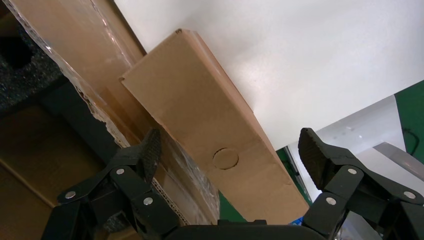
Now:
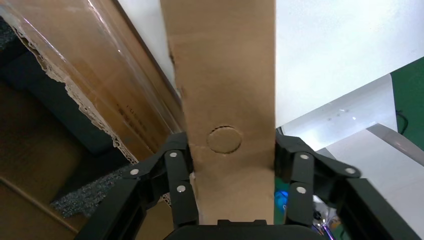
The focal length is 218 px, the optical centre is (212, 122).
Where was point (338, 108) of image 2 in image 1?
[345, 126]
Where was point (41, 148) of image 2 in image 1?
[68, 166]
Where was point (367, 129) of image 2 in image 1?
[374, 148]
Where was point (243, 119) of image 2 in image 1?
[238, 153]
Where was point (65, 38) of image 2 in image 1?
[106, 87]
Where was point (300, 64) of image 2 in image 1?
[297, 94]
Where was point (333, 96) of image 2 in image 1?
[328, 122]
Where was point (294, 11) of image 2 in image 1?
[289, 52]
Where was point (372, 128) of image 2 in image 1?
[379, 146]
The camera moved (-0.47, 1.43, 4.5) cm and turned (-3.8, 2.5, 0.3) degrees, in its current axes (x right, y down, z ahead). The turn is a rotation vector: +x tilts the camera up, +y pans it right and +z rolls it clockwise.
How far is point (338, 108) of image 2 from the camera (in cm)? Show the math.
Match in image 1: (345, 126)
Lens distortion: small
With the camera's turn undone = (345, 126) rotated by (3.8, -2.5, -0.3) degrees = (332, 111)
Parallax in x = 332 − 338 = -6 px, too small to triangulate
Depth ≈ 93.9 cm
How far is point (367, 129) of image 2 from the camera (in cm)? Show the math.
Match in image 1: (374, 148)
Lens distortion: small
With the camera's turn undone = (374, 148) rotated by (3.8, -2.5, -0.3) degrees = (359, 132)
Parallax in x = 359 − 367 = -8 px, too small to triangulate
Depth ≈ 97.7 cm
